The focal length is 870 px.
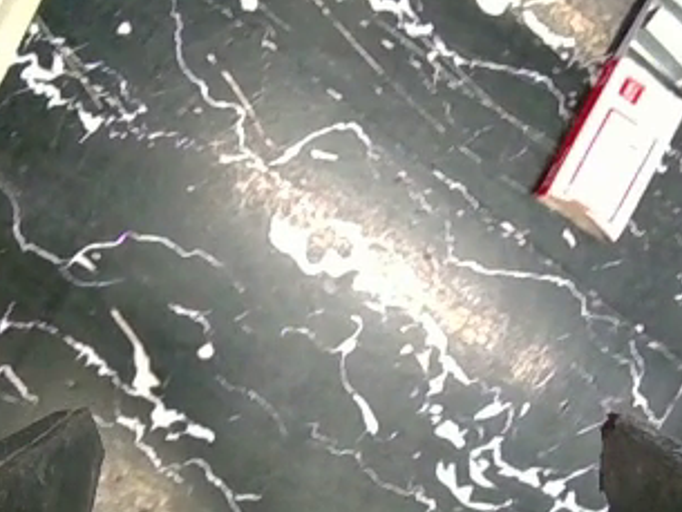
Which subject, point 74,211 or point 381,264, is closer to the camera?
point 74,211

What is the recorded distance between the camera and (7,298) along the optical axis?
327 millimetres

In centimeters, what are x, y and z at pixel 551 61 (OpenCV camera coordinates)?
(9.0, -8.2, 37.6)

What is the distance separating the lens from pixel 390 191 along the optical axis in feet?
1.186

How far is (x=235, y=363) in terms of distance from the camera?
34.9 cm

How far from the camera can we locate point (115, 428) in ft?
1.110

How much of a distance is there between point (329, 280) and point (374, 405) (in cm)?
5.6

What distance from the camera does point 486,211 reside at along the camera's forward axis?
372 millimetres

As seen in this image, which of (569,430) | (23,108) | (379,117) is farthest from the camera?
(569,430)

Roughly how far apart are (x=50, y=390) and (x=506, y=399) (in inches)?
7.47

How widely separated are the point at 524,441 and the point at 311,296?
11.7 cm

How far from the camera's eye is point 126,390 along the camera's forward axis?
33.9 centimetres

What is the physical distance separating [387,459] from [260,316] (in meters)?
0.083

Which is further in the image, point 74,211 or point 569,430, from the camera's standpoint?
point 569,430

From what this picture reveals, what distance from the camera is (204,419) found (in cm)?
34.7

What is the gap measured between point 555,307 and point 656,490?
267 millimetres

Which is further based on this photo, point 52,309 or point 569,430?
point 569,430

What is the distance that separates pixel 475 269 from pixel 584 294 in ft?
0.176

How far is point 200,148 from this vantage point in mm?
342

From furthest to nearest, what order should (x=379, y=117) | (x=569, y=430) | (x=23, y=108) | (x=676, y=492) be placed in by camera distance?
(x=569, y=430)
(x=379, y=117)
(x=23, y=108)
(x=676, y=492)

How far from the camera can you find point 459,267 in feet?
1.214

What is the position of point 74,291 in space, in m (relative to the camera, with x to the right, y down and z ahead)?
(-0.101, 0.014, 0.333)

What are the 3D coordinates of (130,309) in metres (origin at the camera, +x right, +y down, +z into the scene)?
(-0.081, 0.021, 0.338)
